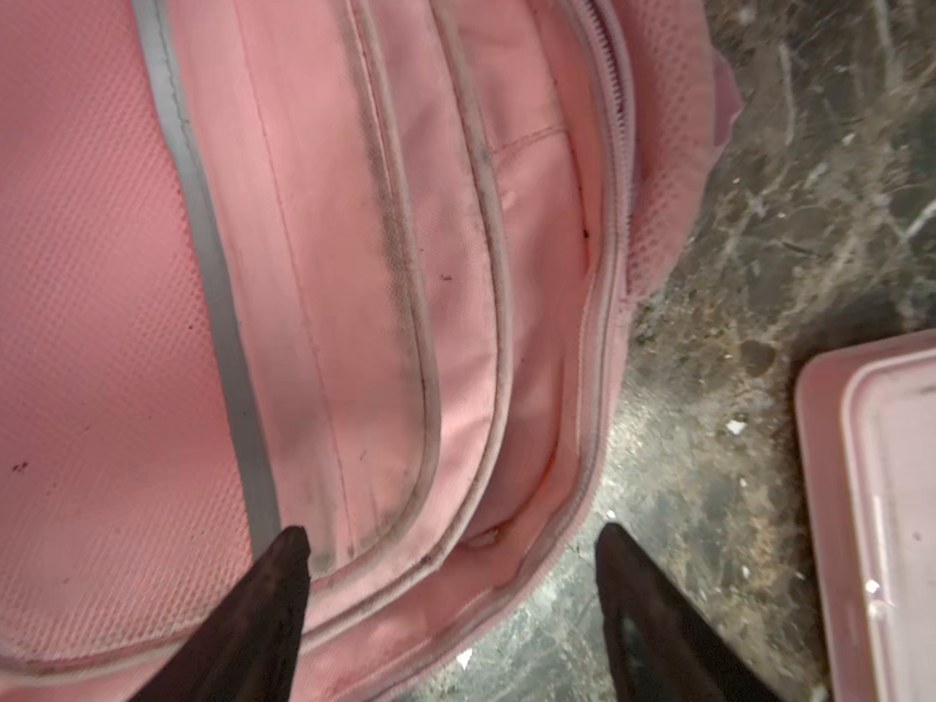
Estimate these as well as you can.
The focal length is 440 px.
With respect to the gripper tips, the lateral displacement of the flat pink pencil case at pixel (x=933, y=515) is 7.6in right.
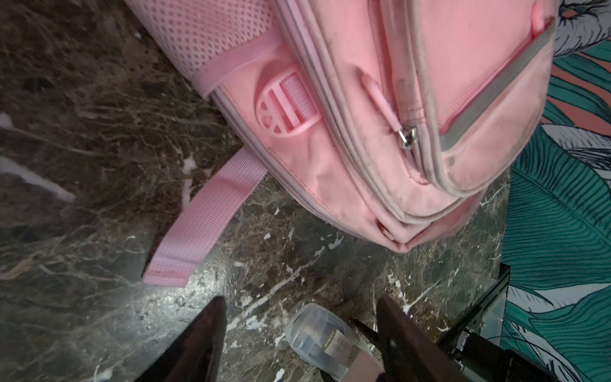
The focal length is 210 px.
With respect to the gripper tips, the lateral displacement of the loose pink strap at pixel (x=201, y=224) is 2.2in left.
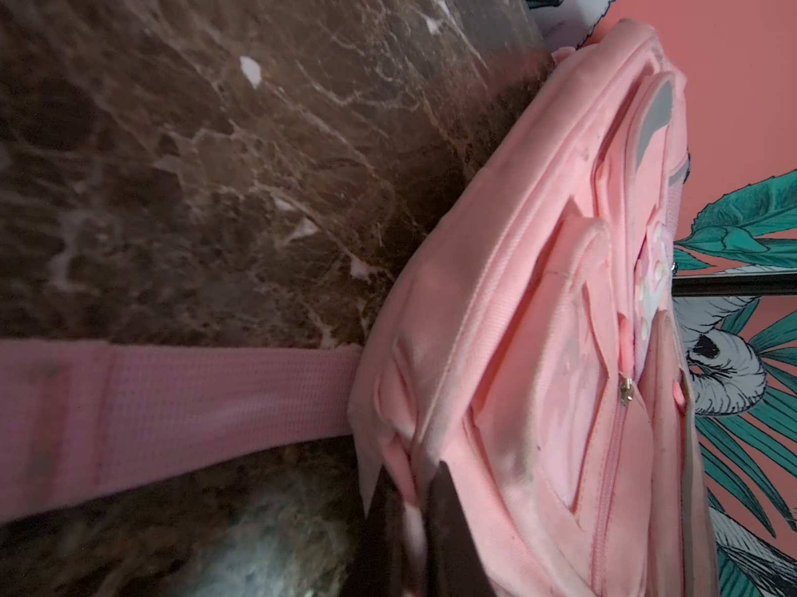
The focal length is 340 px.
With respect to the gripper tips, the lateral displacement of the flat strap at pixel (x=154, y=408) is 2.2in left.
